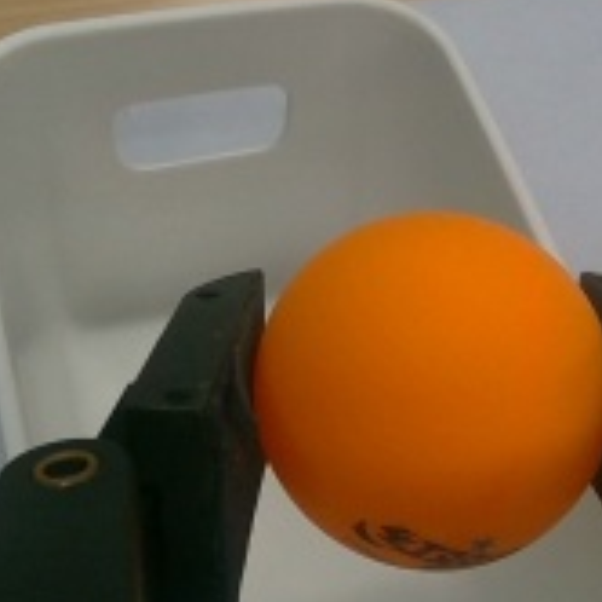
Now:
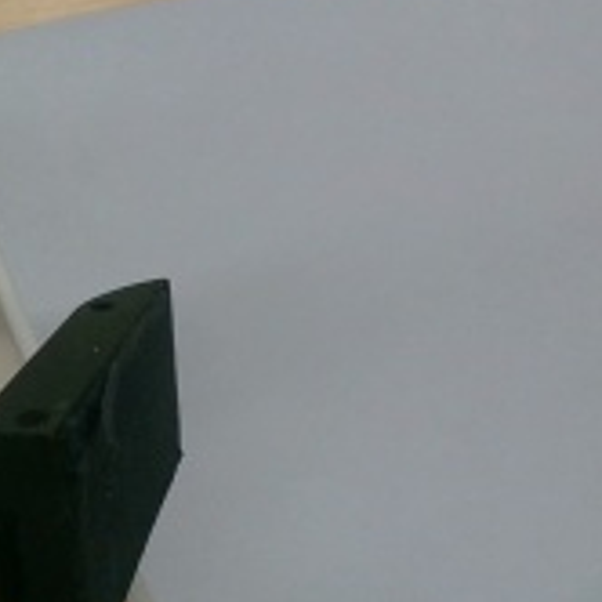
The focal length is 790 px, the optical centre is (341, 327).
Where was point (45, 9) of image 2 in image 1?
out of view
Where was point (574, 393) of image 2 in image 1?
out of view
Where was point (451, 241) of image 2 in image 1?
out of view
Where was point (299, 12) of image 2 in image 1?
out of view
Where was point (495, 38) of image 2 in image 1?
out of view
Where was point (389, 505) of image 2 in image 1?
out of view
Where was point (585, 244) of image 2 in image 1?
out of view
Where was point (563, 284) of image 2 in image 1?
out of view
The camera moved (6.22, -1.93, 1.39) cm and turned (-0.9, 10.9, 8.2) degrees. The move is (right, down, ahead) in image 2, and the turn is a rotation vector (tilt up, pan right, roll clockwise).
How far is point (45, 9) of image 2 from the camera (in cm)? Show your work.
Match in image 1: out of view, so can't triangulate
Depth by eye ≈ 32.6 cm
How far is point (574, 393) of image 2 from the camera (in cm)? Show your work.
Match in image 1: out of view, so can't triangulate
Depth by eye ≈ 27.0 cm
